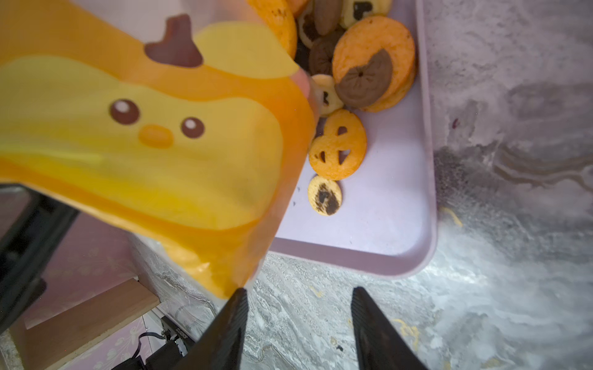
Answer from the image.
For this photo, is the spot at pixel (431, 314) or the spot at pixel (356, 106) closer to the camera? Return JSON.
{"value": "spot at pixel (356, 106)"}
Please give distance of the spot at pixel (431, 314) from the spot at pixel (145, 261). (Unit: inches) Return JSON.
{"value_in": 24.3}
depth of the spot at pixel (187, 154)
(Unit: inches) Return JSON.
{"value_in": 2.9}
